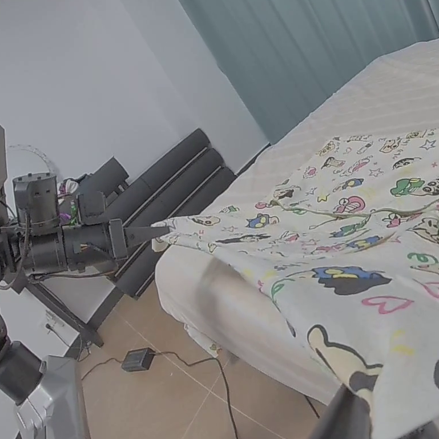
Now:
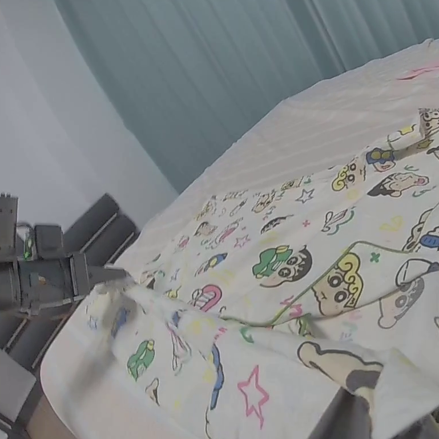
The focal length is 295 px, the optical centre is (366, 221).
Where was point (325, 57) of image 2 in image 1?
[421, 18]
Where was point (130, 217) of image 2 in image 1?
[219, 151]
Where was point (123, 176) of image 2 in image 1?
[215, 113]
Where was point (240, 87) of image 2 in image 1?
[336, 40]
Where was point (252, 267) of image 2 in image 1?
[390, 190]
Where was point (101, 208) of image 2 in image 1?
[192, 142]
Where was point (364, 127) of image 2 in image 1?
out of view
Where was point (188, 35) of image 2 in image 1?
out of view
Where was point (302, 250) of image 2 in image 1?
[438, 179]
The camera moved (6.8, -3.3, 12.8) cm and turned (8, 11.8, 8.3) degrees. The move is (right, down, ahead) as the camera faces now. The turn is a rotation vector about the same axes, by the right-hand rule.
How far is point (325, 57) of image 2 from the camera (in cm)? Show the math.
Match in image 1: (421, 18)
Lens distortion: too large to triangulate
Depth ≈ 144.6 cm
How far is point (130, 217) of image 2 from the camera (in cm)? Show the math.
Match in image 1: (219, 151)
Lens distortion: too large to triangulate
Depth ≈ 177.3 cm
